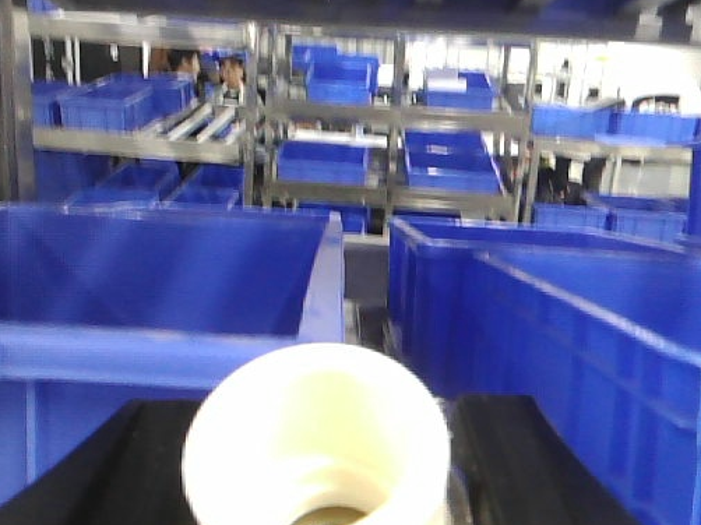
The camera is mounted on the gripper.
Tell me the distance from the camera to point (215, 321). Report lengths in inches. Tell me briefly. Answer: Depth: 28.9 in.
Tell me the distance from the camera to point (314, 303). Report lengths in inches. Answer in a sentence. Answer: It's roughly 13.9 in from the lens.
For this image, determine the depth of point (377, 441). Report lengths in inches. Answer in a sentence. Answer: The camera is 3.7 in from point (377, 441).
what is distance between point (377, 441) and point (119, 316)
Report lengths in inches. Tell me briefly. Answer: roughly 26.7 in
